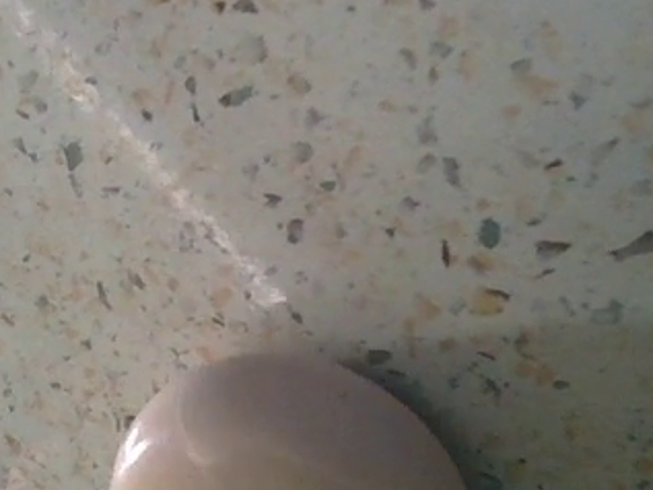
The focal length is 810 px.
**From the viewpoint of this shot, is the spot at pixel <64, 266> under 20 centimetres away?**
Yes

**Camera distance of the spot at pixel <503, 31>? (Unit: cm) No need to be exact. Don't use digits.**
Eight centimetres

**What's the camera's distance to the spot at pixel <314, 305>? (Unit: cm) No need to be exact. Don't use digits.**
Ten centimetres

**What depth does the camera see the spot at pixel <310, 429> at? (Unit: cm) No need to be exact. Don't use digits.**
Nine centimetres

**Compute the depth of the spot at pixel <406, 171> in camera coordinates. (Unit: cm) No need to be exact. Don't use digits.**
Nine centimetres

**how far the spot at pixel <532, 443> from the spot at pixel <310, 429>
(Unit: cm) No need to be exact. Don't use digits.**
Three centimetres

